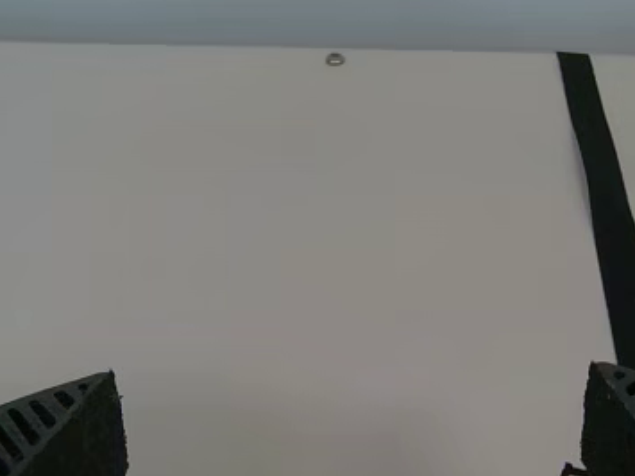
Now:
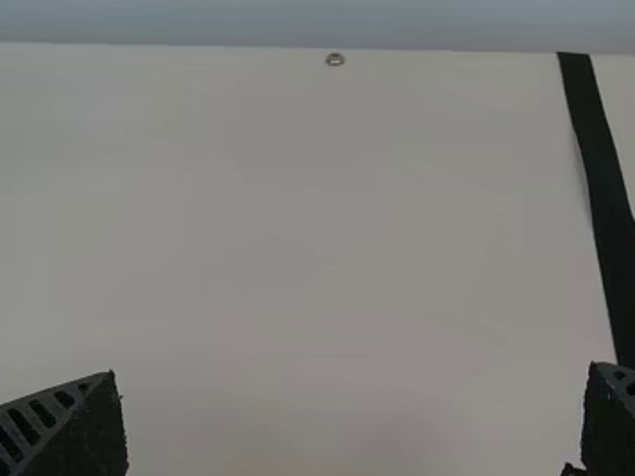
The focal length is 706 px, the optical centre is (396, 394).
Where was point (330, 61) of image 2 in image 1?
[329, 61]
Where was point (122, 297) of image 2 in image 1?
[122, 298]
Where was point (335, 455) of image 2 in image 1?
[335, 456]
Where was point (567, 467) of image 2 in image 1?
[567, 468]
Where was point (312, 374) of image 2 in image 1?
[312, 375]
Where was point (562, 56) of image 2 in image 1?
[561, 56]
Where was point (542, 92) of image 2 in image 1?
[542, 92]
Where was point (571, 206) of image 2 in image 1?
[571, 207]
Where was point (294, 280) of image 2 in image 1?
[294, 280]
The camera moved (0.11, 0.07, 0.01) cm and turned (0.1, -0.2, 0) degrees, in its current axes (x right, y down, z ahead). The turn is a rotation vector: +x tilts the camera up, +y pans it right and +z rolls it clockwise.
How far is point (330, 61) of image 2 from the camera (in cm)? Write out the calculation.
Same point in image 1: (329, 61)
Lens distortion: small
With the camera's turn undone = (329, 61) rotated by (-0.1, 0.2, 0) degrees = (332, 63)
Disparity in x = 332 - 330 = 2 px, too small to triangulate
Depth by eye ≈ 50.7 cm
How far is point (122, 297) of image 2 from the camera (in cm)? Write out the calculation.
Same point in image 1: (122, 298)
Lens distortion: small
With the camera's turn undone = (122, 298) rotated by (-0.1, 0.2, 0) degrees = (125, 299)
Disparity in x = 125 - 122 = 3 px, too small to triangulate
Depth by eye ≈ 36.4 cm
